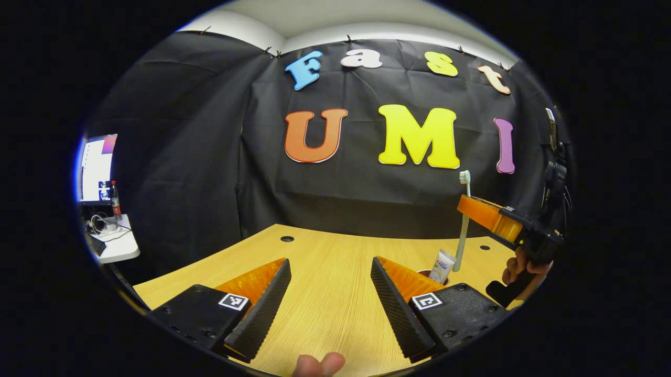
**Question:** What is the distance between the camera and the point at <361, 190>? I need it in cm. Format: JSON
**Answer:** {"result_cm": 61.7}

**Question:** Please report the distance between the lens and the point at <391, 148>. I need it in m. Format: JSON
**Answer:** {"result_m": 0.584}

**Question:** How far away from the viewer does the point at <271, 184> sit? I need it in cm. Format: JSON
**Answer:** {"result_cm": 68.9}

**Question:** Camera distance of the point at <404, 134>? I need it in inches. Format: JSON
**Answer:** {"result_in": 22.3}

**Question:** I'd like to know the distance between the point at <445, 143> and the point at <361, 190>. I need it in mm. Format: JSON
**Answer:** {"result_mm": 406}

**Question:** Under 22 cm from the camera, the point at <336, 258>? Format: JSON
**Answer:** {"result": false}

